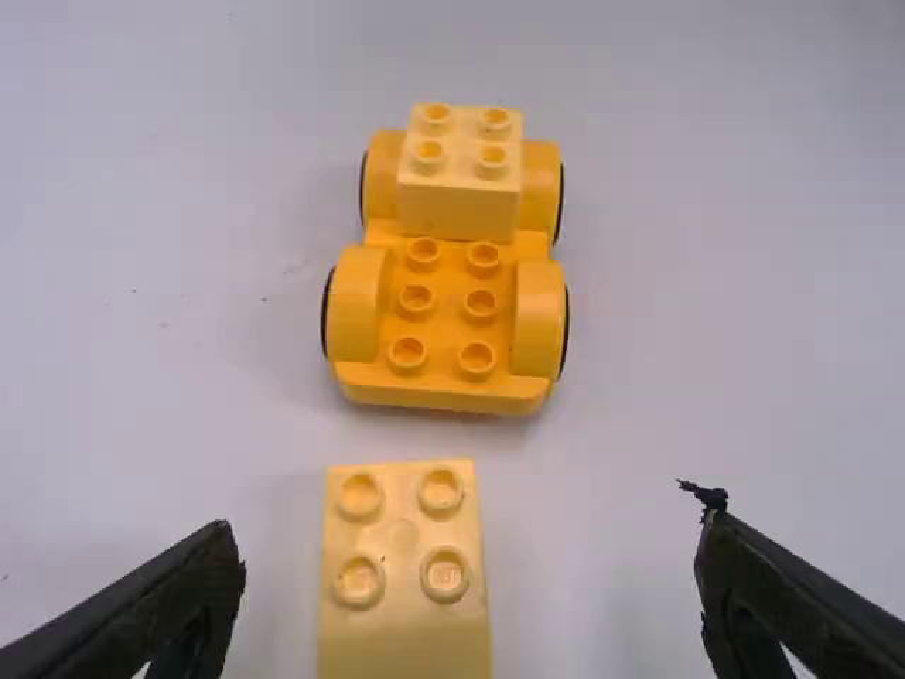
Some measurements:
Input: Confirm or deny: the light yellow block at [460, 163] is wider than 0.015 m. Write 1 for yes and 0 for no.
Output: 1
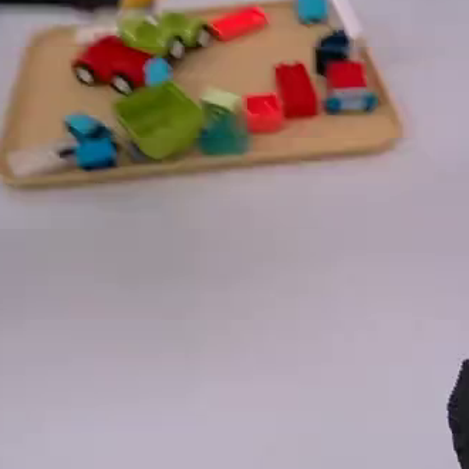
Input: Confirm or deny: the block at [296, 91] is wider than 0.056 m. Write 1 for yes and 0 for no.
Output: 0
